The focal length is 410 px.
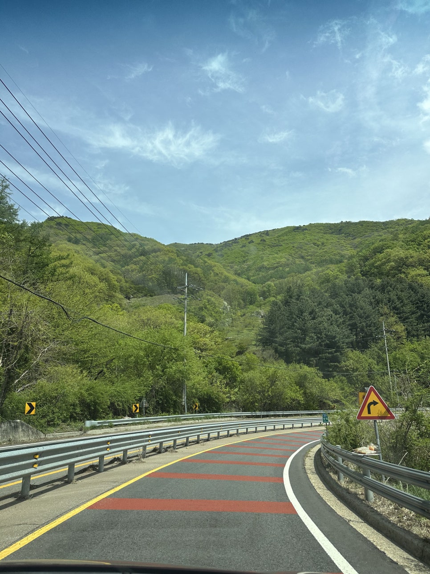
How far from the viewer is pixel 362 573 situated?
4.05 meters

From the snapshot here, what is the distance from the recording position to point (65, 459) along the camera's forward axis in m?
8.53

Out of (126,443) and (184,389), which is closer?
(126,443)

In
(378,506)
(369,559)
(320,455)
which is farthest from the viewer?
(320,455)

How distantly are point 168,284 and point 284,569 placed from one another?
61.9 metres

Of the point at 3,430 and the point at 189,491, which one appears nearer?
the point at 189,491

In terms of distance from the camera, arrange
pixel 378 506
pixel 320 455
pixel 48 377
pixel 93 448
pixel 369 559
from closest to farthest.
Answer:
pixel 369 559 < pixel 378 506 < pixel 93 448 < pixel 320 455 < pixel 48 377

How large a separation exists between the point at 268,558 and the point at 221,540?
2.64 feet

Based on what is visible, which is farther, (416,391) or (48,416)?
(48,416)

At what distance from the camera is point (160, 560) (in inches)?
166

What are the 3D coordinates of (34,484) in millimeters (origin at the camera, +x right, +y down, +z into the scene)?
(-3757, 4099, 8562)

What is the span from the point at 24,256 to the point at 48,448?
36529mm

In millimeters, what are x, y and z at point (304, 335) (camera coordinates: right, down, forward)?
(17291, 9397, 79312)

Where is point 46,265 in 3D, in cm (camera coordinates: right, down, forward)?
(-1769, -226, 4309)

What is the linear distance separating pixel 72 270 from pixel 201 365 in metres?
27.1

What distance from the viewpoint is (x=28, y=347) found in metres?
24.5

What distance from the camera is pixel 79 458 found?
884cm

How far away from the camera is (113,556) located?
4.25 meters

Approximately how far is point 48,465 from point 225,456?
898cm

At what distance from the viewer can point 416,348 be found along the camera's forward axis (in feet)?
242

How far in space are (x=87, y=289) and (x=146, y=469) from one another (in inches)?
1674

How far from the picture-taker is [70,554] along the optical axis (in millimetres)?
4262

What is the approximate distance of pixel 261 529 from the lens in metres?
5.60
